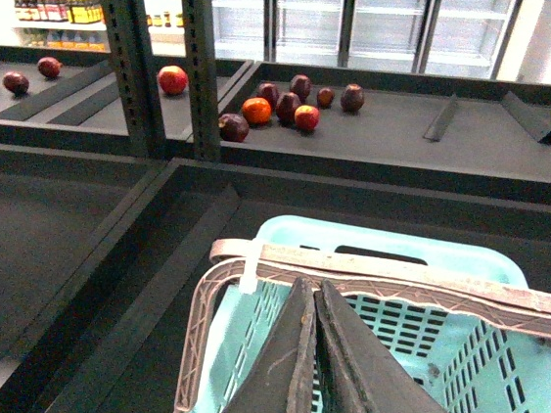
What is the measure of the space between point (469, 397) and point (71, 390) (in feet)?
1.53

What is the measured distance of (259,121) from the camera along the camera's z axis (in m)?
1.18

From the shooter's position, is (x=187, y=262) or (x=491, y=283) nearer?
(x=491, y=283)

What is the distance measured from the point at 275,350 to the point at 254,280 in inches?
7.28

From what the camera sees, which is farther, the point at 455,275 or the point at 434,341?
the point at 434,341

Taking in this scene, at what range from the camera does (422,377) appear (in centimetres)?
51.2

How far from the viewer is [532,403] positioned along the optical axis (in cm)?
32.1

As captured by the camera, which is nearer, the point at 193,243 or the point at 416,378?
the point at 416,378

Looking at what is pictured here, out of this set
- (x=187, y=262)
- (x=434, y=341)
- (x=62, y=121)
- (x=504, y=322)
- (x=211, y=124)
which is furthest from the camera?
(x=62, y=121)

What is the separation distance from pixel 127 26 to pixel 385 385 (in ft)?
2.69

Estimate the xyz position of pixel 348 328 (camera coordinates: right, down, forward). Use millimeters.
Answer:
(15, 24, 77)

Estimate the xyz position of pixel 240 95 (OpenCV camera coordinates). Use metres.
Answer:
(-0.113, -0.355, 1.246)

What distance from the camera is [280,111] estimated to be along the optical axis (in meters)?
1.20

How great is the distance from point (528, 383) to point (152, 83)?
810 mm

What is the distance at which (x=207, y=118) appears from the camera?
0.80 meters

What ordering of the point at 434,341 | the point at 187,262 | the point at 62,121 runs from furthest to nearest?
1. the point at 62,121
2. the point at 187,262
3. the point at 434,341

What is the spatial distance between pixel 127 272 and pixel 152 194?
0.539 ft

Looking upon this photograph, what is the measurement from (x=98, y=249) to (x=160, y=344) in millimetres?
192

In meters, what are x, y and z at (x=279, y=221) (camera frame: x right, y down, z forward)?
(0.005, 0.018, 0.467)

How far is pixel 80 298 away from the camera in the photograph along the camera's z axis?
55.7 cm

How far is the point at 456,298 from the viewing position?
23.5 centimetres

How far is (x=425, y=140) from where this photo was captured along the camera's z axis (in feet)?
3.72

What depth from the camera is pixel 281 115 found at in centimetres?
120.8
